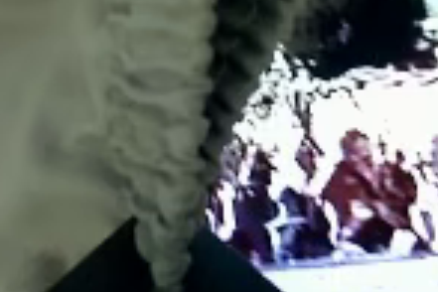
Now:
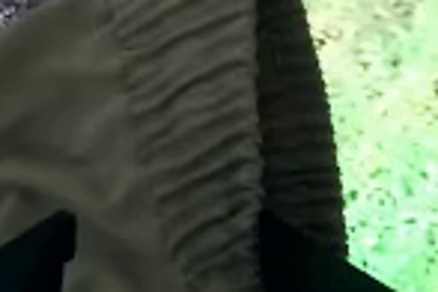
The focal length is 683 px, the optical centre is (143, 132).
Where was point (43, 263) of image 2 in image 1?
on the gripper
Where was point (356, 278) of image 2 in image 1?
on the gripper
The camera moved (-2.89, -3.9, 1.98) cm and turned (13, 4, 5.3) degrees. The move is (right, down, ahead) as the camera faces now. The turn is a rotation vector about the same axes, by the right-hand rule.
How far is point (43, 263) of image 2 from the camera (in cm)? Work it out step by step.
Same point in image 1: it moves with the camera, so can't triangulate
Depth by eye ≈ 16.5 cm
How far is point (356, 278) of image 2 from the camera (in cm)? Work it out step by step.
Same point in image 1: it moves with the camera, so can't triangulate
Depth by eye ≈ 14.9 cm
